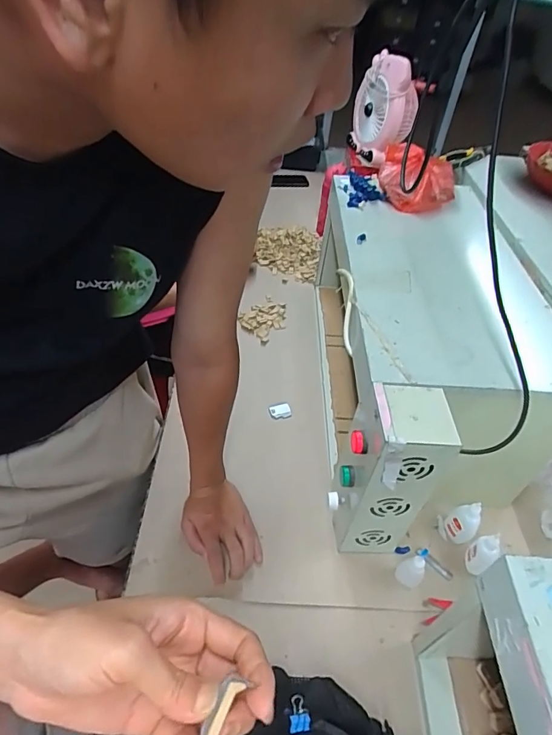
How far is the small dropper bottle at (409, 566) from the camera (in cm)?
61.6
